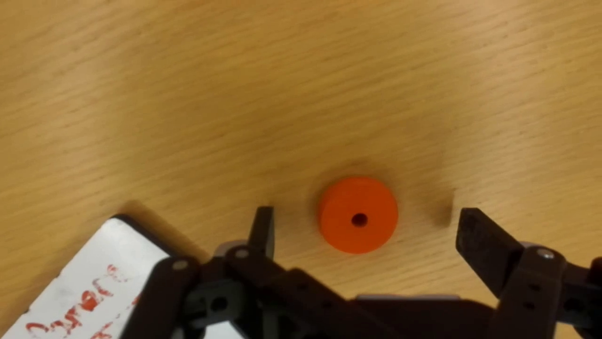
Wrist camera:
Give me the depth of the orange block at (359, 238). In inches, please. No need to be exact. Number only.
6
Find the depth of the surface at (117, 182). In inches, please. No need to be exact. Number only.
6
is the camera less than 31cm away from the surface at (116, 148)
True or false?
true
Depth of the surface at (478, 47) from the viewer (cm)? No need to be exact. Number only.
14
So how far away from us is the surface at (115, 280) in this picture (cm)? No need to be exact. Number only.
17
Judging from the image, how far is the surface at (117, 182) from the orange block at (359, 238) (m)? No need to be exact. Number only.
0.11
